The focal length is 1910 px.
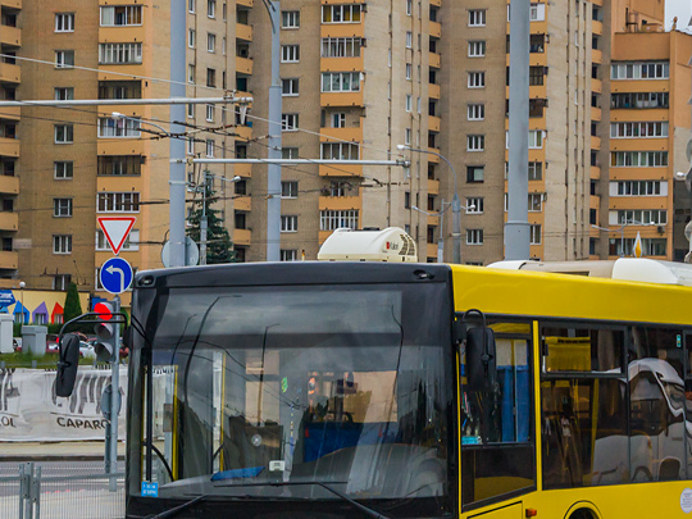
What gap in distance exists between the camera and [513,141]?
19.4 metres

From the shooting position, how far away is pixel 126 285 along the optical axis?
2388 centimetres

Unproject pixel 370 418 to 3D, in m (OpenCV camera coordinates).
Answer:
(0.15, 0.95, 11.44)

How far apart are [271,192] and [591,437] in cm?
2241

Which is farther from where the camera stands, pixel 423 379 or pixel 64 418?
pixel 64 418

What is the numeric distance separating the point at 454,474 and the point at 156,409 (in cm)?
193

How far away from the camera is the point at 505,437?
11.9 meters

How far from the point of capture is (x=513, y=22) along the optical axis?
19.9m

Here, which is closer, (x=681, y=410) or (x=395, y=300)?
(x=395, y=300)

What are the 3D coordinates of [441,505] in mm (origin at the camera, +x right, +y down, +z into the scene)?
(564, 1453, 11291)

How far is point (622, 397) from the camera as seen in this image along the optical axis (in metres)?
13.3

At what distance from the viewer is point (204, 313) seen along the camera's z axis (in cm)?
1195

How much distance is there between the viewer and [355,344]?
1157cm

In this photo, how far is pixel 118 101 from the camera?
23.6 meters

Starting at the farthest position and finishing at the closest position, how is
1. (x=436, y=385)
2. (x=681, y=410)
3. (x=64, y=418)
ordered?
(x=64, y=418) → (x=681, y=410) → (x=436, y=385)

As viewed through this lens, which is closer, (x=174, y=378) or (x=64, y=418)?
(x=174, y=378)

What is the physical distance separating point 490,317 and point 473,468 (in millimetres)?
992

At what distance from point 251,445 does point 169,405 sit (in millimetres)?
634

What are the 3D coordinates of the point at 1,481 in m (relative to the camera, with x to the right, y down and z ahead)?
(-2.56, 1.65, 14.50)

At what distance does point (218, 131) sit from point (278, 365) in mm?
19231

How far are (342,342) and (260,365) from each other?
0.53 meters

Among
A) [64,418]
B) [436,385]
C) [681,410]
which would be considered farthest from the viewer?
[64,418]

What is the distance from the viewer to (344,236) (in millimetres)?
13021
